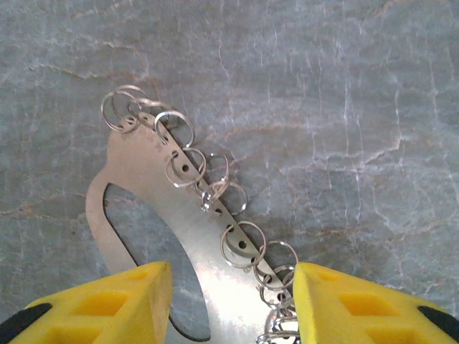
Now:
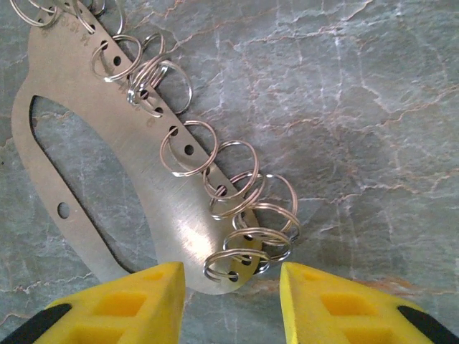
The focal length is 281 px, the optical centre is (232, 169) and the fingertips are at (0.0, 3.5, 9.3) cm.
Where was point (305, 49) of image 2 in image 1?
[334, 180]
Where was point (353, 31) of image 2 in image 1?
[369, 172]
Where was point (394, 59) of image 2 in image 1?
[398, 196]
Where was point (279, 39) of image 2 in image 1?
[314, 170]
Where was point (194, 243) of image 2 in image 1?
[244, 317]
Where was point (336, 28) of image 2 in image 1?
[356, 168]
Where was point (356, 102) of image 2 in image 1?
[370, 222]
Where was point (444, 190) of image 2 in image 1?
[434, 294]
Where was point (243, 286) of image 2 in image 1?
out of view
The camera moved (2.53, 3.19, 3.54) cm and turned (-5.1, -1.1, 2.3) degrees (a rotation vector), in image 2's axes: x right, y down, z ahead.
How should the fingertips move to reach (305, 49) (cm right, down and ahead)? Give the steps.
In image 1: (334, 180)
Lens distortion: small
Corrected for the turn = (334, 180) rotated by (5.1, 1.1, -2.3) degrees = (340, 151)
Disparity in y = 151 - 49 = 102 px
Pixels from centre = 151 - 169 = -18 px
Depth = (focal length × move down - pixels from centre × move ahead) / disparity = (281 × 3.19 - (-18) × 3.54) / 102 = (896.39 - (-63.72)) / 102 = 960.11 / 102 = 9.4 cm
Right of the camera = (x - centre x) × depth / focal length = (305 - 232) × 9.4 / 281 = 2.4 cm
Down from the camera = (y - centre y) × depth / focal length = (49 - 169) × 9.4 / 281 = -4.0 cm
From the fingertips = (right, down, depth) - fingertips = (2.4, -4.0, 9.4) - (0.0, 3.5, 9.3) = (2.4, -7.5, 0.1) cm
Between the fingers? no
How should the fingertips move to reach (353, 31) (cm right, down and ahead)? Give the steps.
In image 1: (369, 172)
Lens distortion: small
Corrected for the turn = (369, 172) rotated by (5.1, 1.1, -2.3) degrees = (376, 141)
Disparity in y = 141 - 31 = 110 px
Pixels from centre = 141 - 169 = -28 px
Depth = (focal length × move down - pixels from centre × move ahead) / disparity = (281 × 3.19 - (-28) × 3.54) / 110 = (896.39 - (-99.12)) / 110 = 995.51 / 110 = 9.1 cm
Right of the camera = (x - centre x) × depth / focal length = (353 - 232) × 9.1 / 281 = 3.9 cm
Down from the camera = (y - centre y) × depth / focal length = (31 - 169) × 9.1 / 281 = -4.5 cm
From the fingertips = (right, down, depth) - fingertips = (3.9, -4.5, 9.1) - (0.0, 3.5, 9.3) = (3.9, -8.0, -0.2) cm
Between the fingers? no
